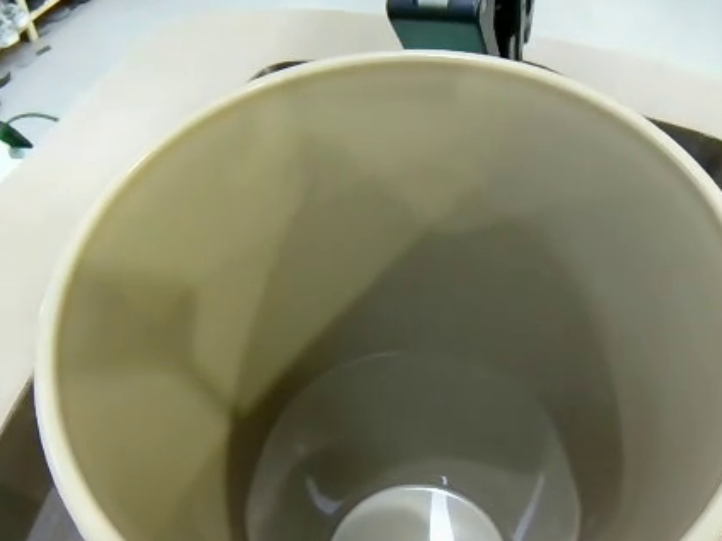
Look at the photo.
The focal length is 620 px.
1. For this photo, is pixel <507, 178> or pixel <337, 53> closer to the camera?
pixel <507, 178>
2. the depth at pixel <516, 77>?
10.1 centimetres
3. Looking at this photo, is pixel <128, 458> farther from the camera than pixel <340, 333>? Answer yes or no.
no
